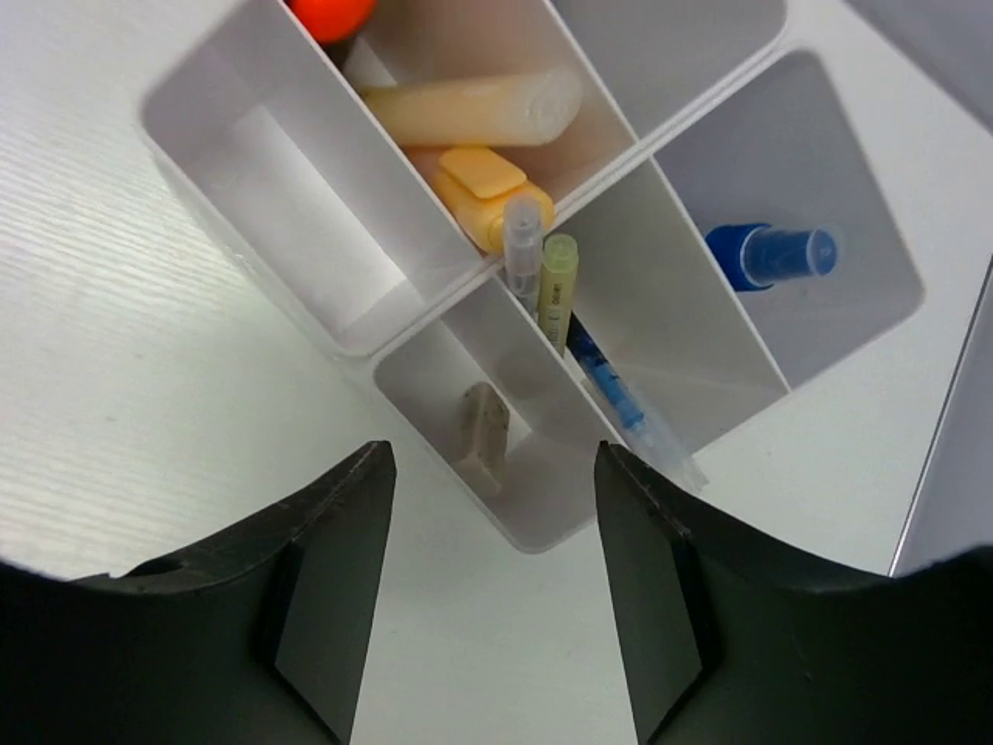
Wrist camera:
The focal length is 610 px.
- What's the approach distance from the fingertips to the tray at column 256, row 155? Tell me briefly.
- The tray at column 256, row 155: 13.4 cm.
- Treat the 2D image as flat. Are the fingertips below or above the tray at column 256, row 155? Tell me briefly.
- In the 2D image, the fingertips are below the tray at column 256, row 155.
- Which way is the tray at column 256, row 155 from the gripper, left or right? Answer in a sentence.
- For the tray at column 256, row 155, it's left.
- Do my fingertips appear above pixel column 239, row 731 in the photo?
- Yes.
